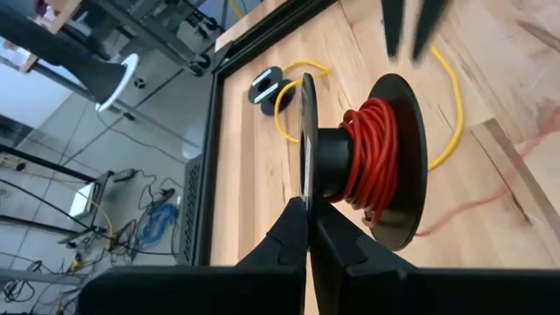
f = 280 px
Camera-to-point column 355, row 197 range?
As far as I can tell, point column 355, row 197 is 11 cm from the camera.
From where the camera is, is point column 346, row 174 the more distant one compared to point column 107, row 167?
No.
How long would a straight line from point column 63, row 243 to point column 355, row 197 be?
A straight line from point column 63, row 243 to point column 355, row 197 would be 313 cm long.
Checking: how far is point column 73, row 241 from my camera right now?
The depth of point column 73, row 241 is 243 cm.
Which is nearer to the camera, would you say: point column 63, row 243 or point column 95, row 171?
Of point column 63, row 243 and point column 95, row 171, nearest the camera position is point column 63, row 243.
What distance separates point column 214, row 35 from the camera?
In camera coordinates, point column 214, row 35 has a depth of 268 cm.
Between point column 214, row 35 and point column 346, row 174, what's the distance?
The real-world distance between point column 214, row 35 and point column 346, row 174 is approximately 291 cm.
